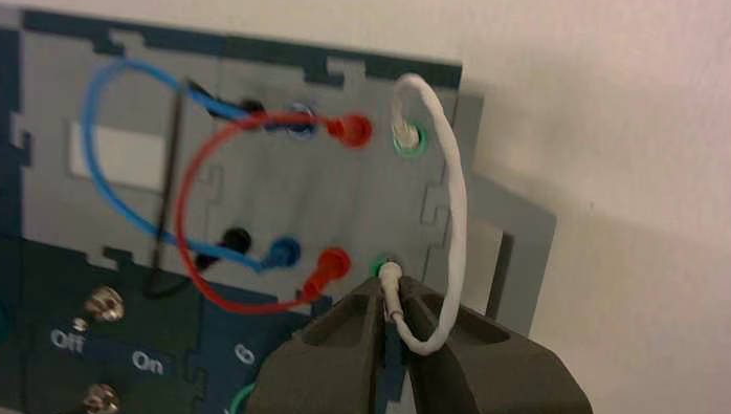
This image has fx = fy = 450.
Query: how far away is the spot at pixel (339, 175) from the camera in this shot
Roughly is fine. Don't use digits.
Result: Nineteen centimetres
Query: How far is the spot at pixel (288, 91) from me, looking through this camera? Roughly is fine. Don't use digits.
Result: Eighteen centimetres
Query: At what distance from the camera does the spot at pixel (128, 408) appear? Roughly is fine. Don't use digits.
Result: Twenty-three centimetres
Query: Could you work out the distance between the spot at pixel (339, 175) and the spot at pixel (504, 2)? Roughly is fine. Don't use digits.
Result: Fourteen centimetres
